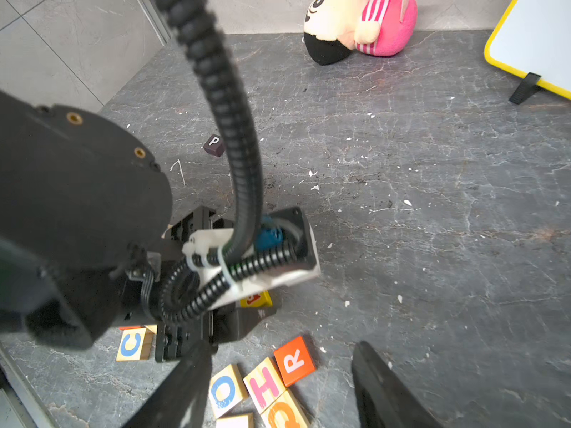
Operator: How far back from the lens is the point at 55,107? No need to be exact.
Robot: 8 cm
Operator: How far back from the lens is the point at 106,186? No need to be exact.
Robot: 9 cm
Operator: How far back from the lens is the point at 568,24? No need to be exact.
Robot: 26 cm
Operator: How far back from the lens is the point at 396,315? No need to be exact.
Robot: 23 cm
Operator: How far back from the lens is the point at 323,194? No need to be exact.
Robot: 31 cm
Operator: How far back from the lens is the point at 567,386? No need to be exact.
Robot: 18 cm
